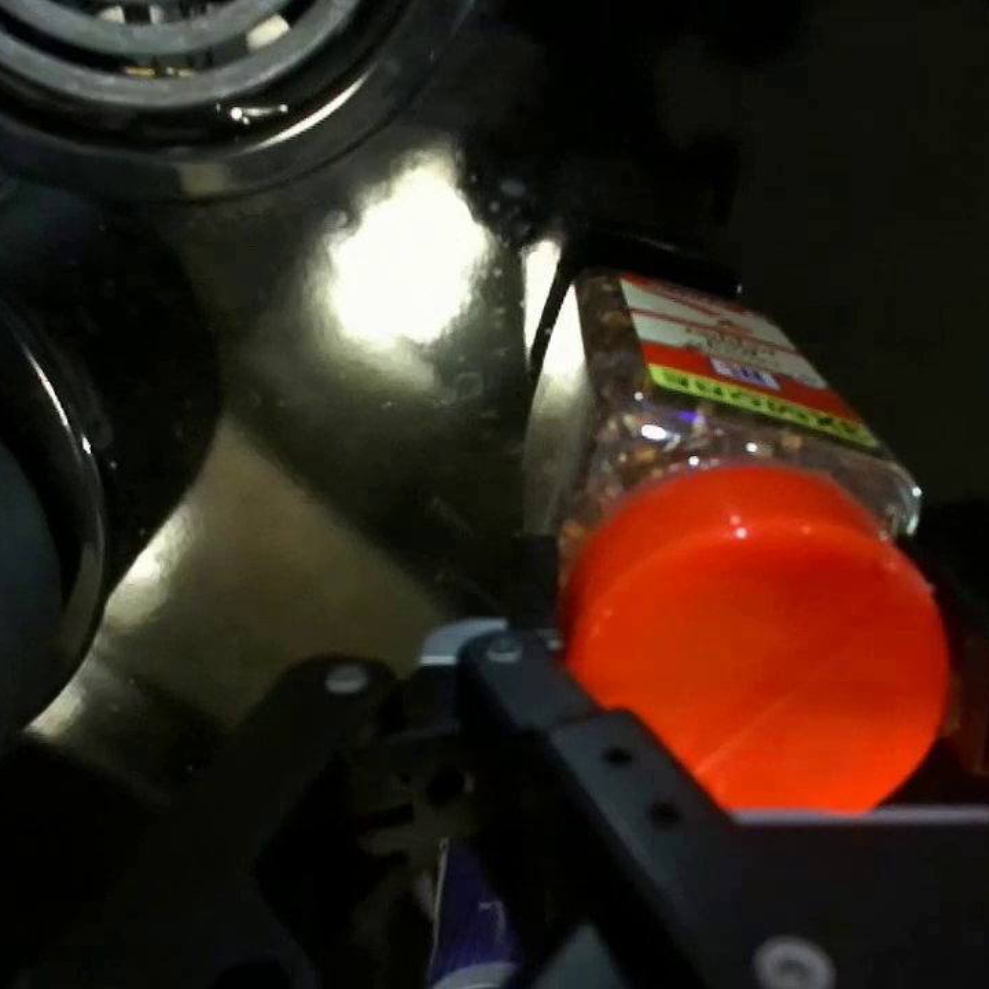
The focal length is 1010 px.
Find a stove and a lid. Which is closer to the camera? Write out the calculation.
Stove: pixel (265, 194), depth ≈ 27.7 cm
Lid: pixel (747, 606), depth ≈ 13.7 cm
Compare the depths: 13.7 < 27.7
Closer to the camera: lid
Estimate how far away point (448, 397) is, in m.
0.306
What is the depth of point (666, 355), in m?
0.184
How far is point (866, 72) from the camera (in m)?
0.267
